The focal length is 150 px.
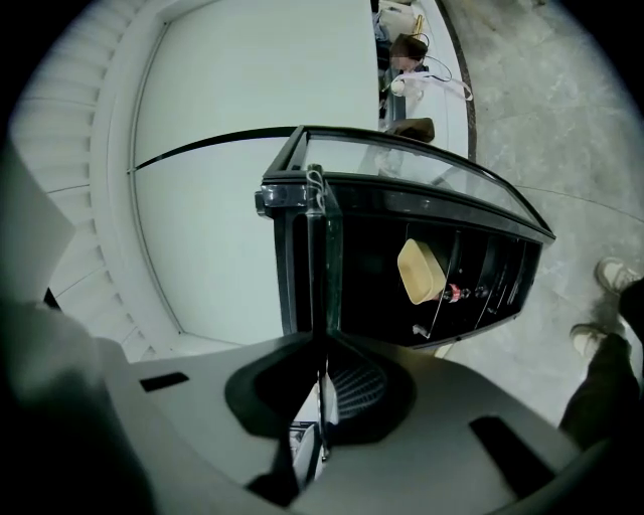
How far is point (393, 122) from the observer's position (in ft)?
2.05

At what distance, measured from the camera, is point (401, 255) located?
440 mm

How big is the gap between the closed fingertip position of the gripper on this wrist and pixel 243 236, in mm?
995

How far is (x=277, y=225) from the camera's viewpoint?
0.791ft

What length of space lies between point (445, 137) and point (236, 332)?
2280mm

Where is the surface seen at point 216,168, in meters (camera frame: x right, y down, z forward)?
(-0.674, -0.551, 0.758)

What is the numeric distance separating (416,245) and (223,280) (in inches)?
48.82

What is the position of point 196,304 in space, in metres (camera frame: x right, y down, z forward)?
(-1.182, 0.444, 1.132)

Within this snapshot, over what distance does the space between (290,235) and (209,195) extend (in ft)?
3.17

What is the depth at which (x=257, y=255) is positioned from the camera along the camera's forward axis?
983 millimetres

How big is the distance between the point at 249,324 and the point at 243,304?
23.4cm

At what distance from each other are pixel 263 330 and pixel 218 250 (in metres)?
0.79

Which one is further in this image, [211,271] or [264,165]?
[211,271]

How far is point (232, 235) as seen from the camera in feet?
3.03

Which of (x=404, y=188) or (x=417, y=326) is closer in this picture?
(x=404, y=188)

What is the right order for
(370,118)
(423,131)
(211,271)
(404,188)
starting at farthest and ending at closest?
1. (211,271)
2. (370,118)
3. (423,131)
4. (404,188)

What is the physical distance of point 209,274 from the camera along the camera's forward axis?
3.347ft

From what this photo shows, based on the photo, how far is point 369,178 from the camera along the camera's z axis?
19.2 centimetres

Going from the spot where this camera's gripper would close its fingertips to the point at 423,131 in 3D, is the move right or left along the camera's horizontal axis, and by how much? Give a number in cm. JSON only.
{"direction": "right", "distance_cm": 52.7}

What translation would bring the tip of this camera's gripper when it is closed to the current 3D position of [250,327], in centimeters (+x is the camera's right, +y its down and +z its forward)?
(-67.0, 59.5, 112.7)

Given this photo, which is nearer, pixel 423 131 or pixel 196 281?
pixel 423 131

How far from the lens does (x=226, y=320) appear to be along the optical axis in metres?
1.20

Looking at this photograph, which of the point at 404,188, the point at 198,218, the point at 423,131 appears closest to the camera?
the point at 404,188

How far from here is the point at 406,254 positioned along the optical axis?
43.0cm

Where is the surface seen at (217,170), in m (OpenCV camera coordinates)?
(-0.667, -0.538, 0.764)

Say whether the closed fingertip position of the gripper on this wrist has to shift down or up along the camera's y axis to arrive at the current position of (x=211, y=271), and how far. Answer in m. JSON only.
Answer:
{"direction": "down", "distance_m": 0.060}

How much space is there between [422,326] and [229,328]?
1.55 meters
